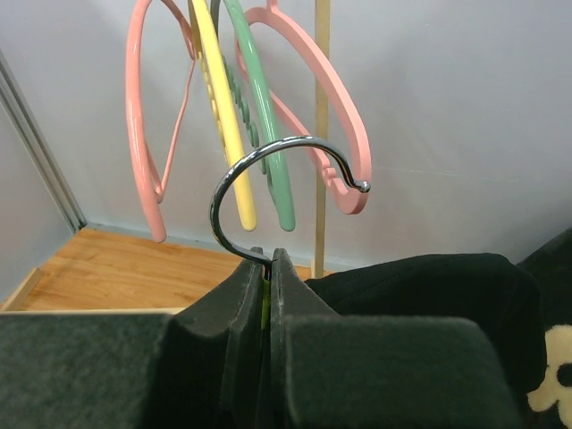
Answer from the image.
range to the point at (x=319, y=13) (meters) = 0.329
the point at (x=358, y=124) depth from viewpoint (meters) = 0.215
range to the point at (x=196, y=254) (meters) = 0.781
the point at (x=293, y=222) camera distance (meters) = 0.243
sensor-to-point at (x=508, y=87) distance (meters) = 0.473
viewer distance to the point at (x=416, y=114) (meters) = 0.528
